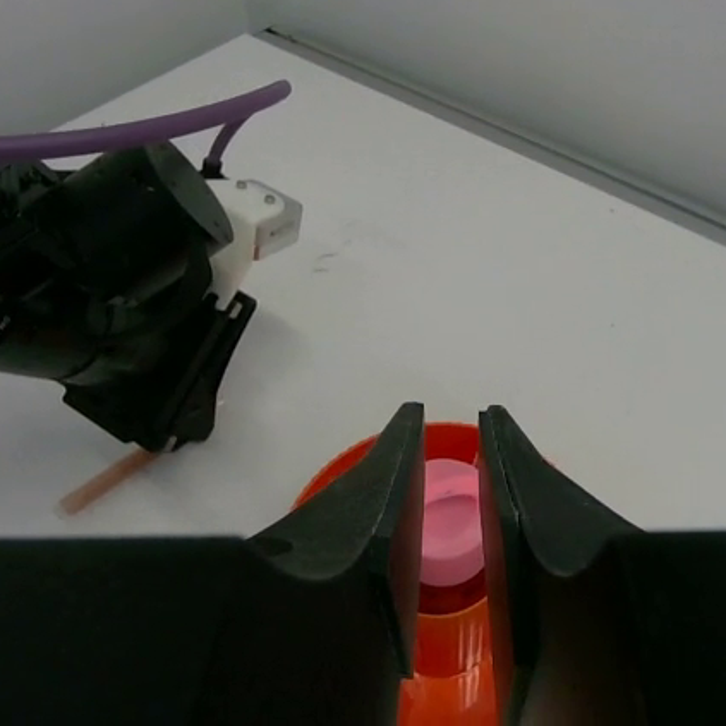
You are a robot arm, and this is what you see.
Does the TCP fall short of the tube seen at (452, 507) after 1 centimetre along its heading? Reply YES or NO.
YES
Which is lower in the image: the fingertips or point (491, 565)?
Point (491, 565).
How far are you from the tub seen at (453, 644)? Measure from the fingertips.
Approximately 0.183 metres.
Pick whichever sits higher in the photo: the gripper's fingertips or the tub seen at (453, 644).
The gripper's fingertips.
